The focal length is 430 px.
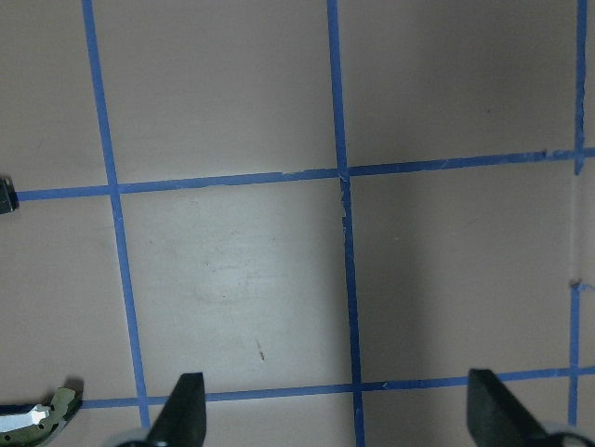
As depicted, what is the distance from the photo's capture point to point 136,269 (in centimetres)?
46.5

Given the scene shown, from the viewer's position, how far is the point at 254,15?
42.3cm

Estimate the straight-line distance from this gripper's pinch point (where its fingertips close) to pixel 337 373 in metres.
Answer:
0.342

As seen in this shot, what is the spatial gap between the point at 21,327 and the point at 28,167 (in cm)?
17.7

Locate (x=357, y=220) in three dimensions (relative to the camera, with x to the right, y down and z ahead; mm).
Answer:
(61, -5, 455)

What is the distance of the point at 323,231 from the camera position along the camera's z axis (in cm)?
45.7

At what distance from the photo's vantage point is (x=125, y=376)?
484mm

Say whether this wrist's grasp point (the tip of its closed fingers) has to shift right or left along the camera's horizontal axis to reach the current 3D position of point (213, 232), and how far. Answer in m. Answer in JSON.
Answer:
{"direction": "left", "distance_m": 0.104}

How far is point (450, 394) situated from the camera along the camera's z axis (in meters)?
0.486

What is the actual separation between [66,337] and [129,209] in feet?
0.537

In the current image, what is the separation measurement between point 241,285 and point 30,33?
1.084 ft

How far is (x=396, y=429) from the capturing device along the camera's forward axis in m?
0.493

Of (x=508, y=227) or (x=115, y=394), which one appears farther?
(x=115, y=394)

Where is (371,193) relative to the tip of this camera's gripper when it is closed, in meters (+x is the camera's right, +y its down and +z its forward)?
(0.062, -0.091, 0.290)

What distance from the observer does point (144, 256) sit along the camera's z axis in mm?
463

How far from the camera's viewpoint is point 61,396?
0.469 m

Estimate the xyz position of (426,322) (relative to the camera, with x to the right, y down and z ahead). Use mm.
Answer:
(138, 107, 472)

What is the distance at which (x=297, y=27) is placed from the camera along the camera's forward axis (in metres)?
0.425

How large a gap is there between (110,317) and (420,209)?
35.5 cm

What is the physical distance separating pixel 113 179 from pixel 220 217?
11.7 centimetres

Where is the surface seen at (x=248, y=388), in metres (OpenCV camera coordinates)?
(-0.058, 0.184, 0.486)

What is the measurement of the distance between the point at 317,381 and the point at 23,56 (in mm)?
458

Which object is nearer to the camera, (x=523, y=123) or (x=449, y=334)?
(x=523, y=123)

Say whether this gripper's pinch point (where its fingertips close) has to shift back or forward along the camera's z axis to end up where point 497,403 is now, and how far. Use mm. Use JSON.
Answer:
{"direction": "back", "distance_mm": 38}
